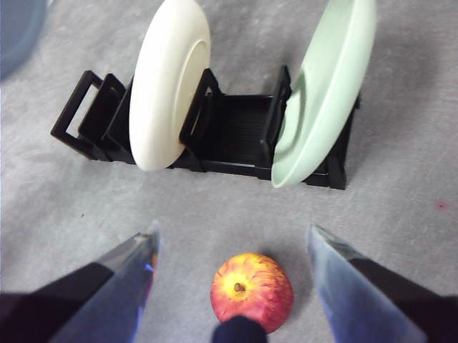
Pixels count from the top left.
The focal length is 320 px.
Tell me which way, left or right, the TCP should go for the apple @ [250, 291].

Right, judging by the image.

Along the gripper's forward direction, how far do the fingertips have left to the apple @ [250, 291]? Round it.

Still 10 cm.

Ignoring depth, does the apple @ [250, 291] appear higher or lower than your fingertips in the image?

The apple @ [250, 291] is lower in the image.

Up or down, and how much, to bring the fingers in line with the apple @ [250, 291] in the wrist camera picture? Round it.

Go 12 cm down.

